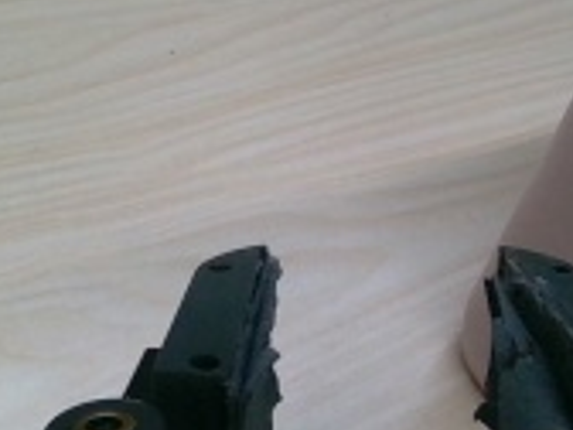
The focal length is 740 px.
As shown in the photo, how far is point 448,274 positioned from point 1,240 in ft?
0.44

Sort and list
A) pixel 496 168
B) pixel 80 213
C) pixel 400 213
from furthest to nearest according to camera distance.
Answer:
pixel 496 168 > pixel 400 213 > pixel 80 213

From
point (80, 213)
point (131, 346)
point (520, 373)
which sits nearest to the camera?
point (520, 373)

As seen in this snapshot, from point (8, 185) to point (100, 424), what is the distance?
17.7 cm

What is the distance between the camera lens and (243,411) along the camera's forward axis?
75 millimetres

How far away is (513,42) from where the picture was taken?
340mm

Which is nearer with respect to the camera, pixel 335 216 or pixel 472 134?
pixel 335 216

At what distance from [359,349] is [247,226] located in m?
0.05

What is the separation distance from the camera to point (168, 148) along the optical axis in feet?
0.84

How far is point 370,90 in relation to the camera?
29.5 cm

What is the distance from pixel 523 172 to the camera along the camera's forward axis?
0.904 feet

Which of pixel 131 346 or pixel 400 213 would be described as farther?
pixel 400 213

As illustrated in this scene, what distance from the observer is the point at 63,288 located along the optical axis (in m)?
0.21

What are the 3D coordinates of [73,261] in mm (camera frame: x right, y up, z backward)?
(-61, -14, -216)

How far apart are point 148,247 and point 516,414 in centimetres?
15.8

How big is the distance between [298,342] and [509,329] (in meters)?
0.12

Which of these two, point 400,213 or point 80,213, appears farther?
point 400,213

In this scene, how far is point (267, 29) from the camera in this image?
1.027 feet

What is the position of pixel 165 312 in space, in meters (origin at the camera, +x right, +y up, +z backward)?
(-0.034, -0.028, -0.209)

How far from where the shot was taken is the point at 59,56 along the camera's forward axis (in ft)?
0.92

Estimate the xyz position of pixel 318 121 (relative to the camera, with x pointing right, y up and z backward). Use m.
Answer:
(0.012, 0.034, -0.277)

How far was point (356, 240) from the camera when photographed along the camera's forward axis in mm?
238

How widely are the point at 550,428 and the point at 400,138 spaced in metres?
0.21
